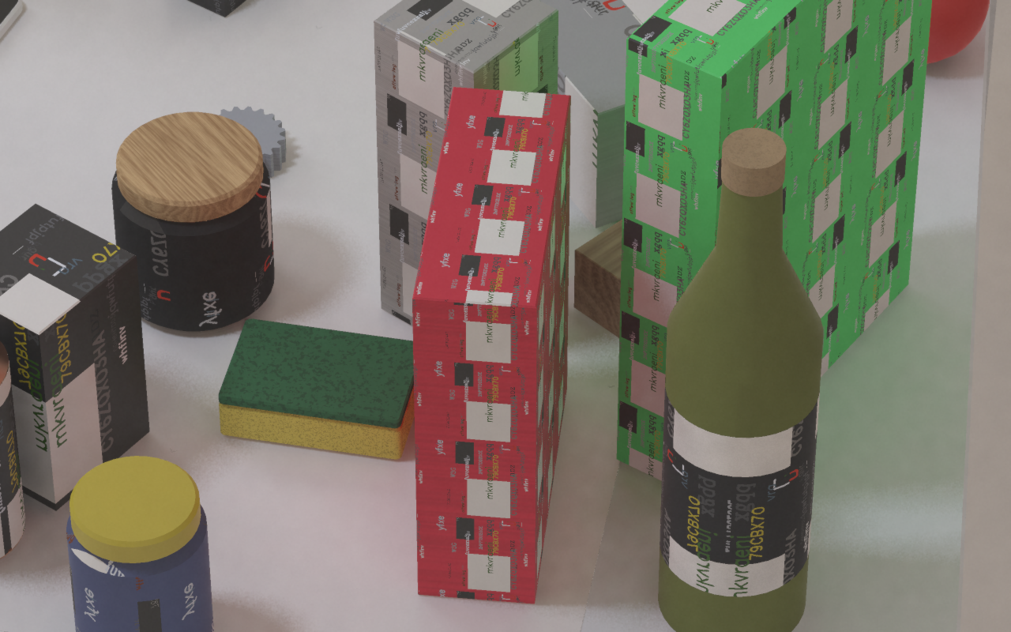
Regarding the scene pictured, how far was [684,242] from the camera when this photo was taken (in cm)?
218.8

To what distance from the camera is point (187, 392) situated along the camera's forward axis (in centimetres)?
235.8

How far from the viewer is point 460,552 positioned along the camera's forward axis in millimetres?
2220

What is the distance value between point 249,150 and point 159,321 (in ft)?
0.357

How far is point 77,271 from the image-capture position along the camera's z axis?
2241 mm

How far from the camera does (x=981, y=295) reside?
12.177ft

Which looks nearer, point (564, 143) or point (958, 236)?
point (564, 143)

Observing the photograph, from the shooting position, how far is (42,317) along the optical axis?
221.5 cm

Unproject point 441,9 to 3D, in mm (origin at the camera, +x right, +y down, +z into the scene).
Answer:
(-34, -160, 2278)

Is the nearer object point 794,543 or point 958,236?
point 794,543

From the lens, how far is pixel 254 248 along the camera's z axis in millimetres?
2369

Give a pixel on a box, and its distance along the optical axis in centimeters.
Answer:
(70, 350), 223.6 centimeters

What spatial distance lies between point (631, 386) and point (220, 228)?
243 mm

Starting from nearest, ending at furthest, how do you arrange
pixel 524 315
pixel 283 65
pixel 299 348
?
pixel 524 315, pixel 299 348, pixel 283 65

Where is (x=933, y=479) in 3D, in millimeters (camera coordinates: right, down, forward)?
(227, 86, 2309)

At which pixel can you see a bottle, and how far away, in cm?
[741, 415], 210.6 cm

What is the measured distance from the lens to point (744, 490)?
7.019 ft

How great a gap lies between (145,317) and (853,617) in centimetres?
43.5

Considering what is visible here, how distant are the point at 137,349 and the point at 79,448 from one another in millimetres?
60
